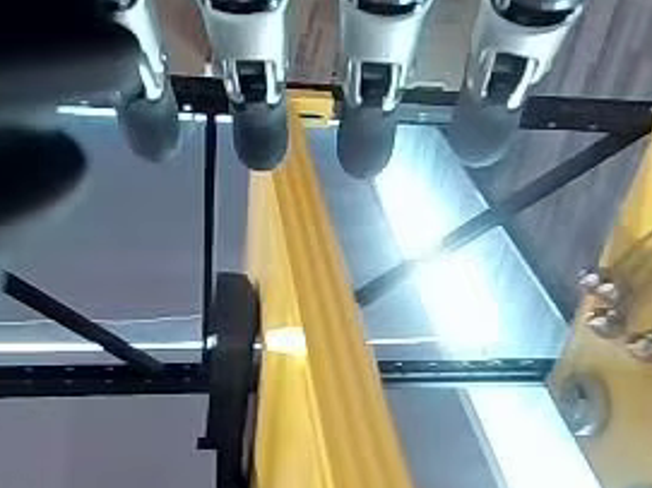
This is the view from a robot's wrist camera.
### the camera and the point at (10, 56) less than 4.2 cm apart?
nope

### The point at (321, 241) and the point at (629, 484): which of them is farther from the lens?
the point at (629, 484)

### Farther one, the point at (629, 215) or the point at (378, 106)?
the point at (629, 215)

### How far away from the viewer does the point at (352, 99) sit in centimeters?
about 17.1 cm

